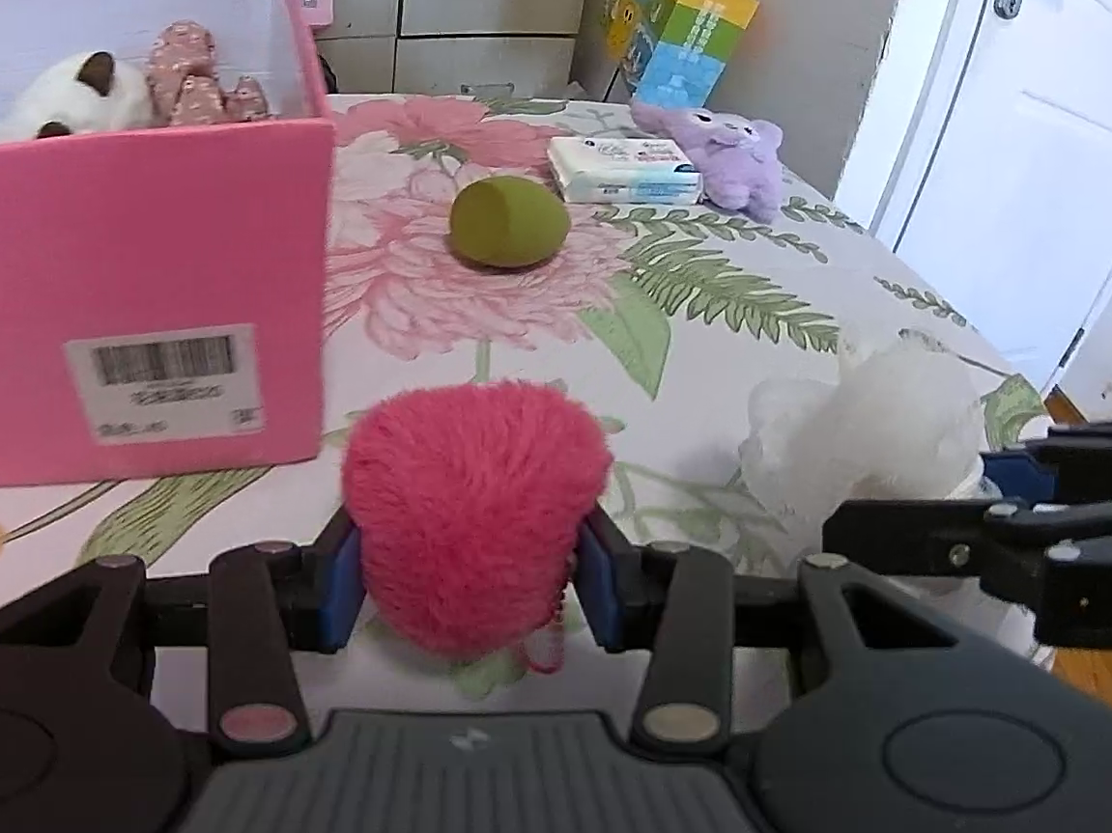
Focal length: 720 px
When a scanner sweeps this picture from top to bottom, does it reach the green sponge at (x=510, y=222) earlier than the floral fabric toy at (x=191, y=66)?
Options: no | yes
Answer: no
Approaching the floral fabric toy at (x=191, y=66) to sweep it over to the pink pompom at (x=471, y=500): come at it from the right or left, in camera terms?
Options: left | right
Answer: left
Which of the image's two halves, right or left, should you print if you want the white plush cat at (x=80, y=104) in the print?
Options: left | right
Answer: left
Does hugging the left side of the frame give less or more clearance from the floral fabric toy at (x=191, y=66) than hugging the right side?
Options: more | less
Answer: less
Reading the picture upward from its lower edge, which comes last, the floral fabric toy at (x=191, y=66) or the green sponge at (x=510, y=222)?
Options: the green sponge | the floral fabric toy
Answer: the floral fabric toy
